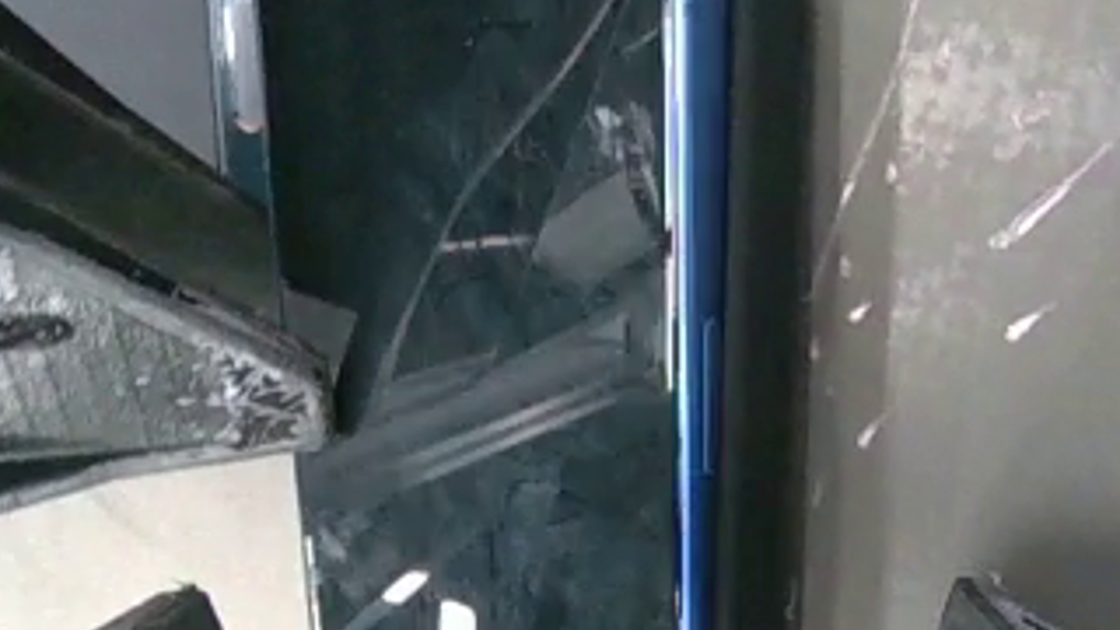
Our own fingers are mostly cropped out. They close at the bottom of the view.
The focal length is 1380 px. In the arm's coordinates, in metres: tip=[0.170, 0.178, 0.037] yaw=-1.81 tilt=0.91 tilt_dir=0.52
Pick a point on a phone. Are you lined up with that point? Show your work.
Phone: pixel (540, 64)
Spot straight below the gripper: (640, 595)
Offset right in the picture ≈ -0.013 m
Offset up in the picture ≈ 0.059 m
Picture right, in the arm's axes = (cos(yaw), sin(yaw)) = (cos(-1.81), sin(-1.81)) = (-0.237, -0.972)
Picture up, in the arm's axes = (-sin(yaw), cos(yaw)) = (0.972, -0.237)
Move = offset right · picture right + offset up · picture up = -0.013 · (-0.237, -0.972) + 0.059 · (0.972, -0.237) = (0.060, -0.001) m
New position = tip + move = (0.170, 0.178) + (0.060, -0.001) = (0.230, 0.177) m
Distance to move = √(0.060² + (-0.001)²) = 0.060 m
Lined up (within 0.02 m)? 0.060 ≥ 0.02, so no
